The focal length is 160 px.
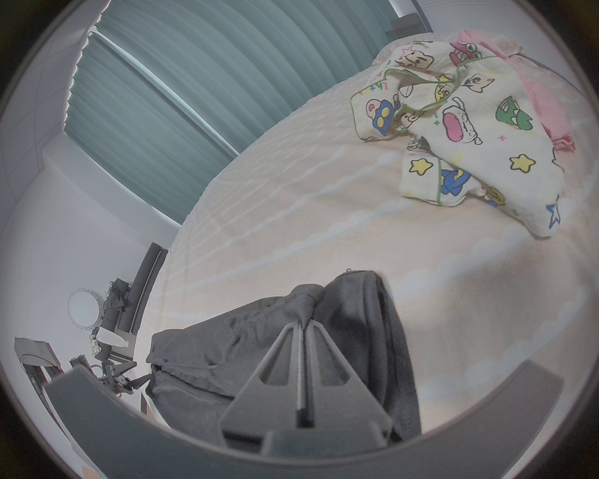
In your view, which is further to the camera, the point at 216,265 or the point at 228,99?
the point at 228,99

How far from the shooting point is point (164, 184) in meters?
1.565

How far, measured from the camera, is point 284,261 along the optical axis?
0.200m

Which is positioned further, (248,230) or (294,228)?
(248,230)

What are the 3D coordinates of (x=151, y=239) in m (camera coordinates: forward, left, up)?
(1.766, 2.063, 0.006)

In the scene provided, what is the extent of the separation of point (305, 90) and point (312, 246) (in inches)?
57.53

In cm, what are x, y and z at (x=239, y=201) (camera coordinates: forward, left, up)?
(43.6, 16.9, 10.9)

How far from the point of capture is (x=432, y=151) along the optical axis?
119 millimetres

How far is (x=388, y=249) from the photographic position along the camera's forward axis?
12.9 centimetres

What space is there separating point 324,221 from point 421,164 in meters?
0.122

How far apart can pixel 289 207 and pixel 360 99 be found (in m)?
0.198

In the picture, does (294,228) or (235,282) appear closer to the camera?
(294,228)

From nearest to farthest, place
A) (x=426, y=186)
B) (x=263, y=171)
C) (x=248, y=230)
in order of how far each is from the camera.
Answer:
(x=426, y=186), (x=248, y=230), (x=263, y=171)

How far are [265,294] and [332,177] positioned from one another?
188mm

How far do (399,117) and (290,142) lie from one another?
1.189 feet

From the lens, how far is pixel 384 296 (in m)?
0.103

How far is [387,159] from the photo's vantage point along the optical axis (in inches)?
7.04

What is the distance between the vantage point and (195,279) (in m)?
0.358

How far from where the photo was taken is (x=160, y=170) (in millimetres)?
1415

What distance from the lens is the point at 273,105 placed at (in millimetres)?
1100

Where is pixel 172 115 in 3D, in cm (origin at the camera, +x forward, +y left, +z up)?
(101.8, 117.6, 115.1)

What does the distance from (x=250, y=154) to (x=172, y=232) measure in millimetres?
2074

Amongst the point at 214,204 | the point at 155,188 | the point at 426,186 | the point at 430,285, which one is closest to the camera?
the point at 430,285
